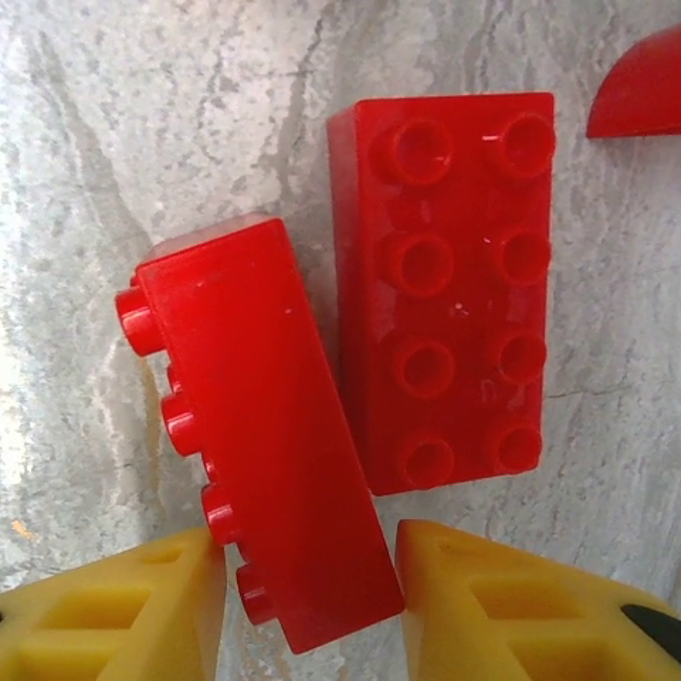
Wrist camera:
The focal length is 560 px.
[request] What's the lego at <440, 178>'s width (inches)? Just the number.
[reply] 1.3
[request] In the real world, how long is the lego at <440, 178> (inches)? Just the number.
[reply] 2.4
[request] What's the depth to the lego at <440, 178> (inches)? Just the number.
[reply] 3.1
